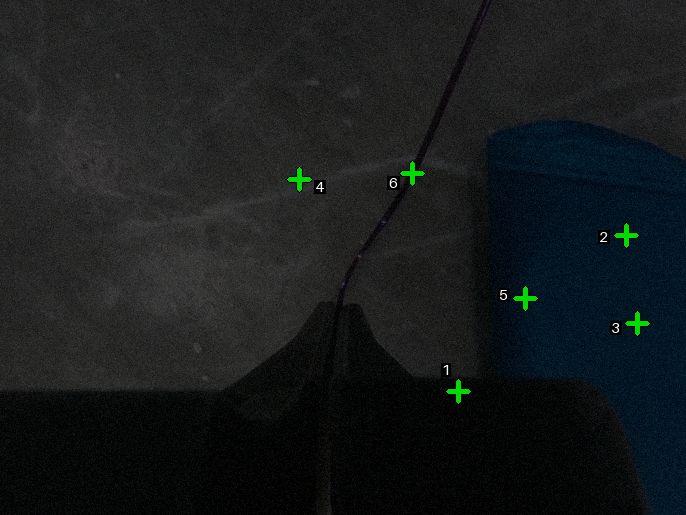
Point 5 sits fourteen centimetres from the camera.
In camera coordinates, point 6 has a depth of sixteen centimetres.
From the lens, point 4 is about sixteen centimetres away.
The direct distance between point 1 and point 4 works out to thirteen centimetres.
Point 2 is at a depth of thirteen centimetres.
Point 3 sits fourteen centimetres from the camera.
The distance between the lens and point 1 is three centimetres.
